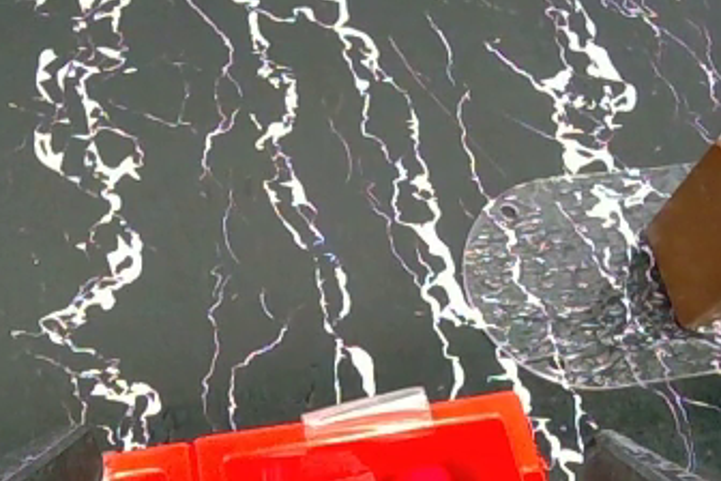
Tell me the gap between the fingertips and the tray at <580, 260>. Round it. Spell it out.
twelve inches
